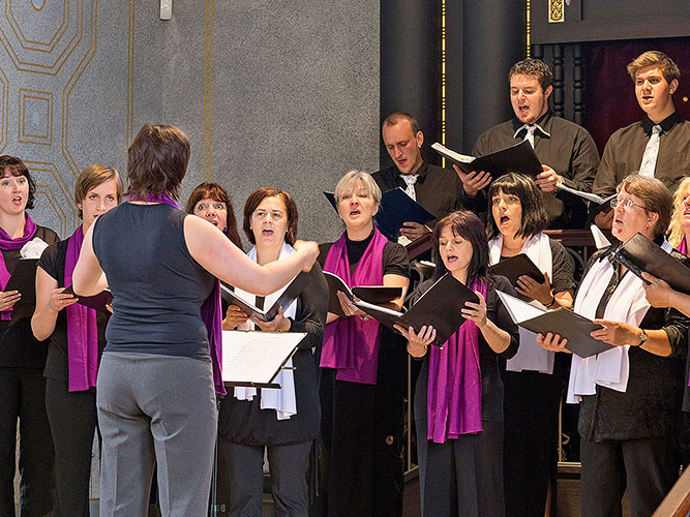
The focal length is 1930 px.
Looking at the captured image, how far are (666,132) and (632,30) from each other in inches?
102

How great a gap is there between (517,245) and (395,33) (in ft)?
13.4

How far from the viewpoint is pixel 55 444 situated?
8.12 metres

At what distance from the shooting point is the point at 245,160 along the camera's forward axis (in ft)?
42.1

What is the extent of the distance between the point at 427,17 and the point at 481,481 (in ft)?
17.6

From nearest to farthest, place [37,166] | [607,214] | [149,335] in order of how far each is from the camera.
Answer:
[149,335] → [607,214] → [37,166]

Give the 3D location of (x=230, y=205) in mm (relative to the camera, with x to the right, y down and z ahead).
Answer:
(-503, -234, 8478)

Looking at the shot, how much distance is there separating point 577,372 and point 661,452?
1.70ft

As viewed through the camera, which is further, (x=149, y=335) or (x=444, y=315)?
(x=444, y=315)

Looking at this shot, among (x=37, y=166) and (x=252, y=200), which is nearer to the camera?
(x=252, y=200)

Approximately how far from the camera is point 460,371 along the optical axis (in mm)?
7431

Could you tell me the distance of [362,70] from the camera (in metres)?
12.6

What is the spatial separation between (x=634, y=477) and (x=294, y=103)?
21.1 feet

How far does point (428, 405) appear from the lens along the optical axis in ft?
24.4

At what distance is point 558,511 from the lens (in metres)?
8.73

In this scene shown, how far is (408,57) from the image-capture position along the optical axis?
11.9 metres

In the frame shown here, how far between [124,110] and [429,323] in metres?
5.63

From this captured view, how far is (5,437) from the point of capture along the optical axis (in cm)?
839

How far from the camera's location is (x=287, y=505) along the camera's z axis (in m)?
7.28

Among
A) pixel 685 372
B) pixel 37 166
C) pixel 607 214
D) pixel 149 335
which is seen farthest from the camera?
pixel 37 166

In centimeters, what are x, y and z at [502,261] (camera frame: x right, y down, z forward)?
(62, 1, 759)

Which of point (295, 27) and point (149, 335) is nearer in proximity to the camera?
point (149, 335)

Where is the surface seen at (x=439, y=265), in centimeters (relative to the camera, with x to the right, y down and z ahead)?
(37, 3, 766)
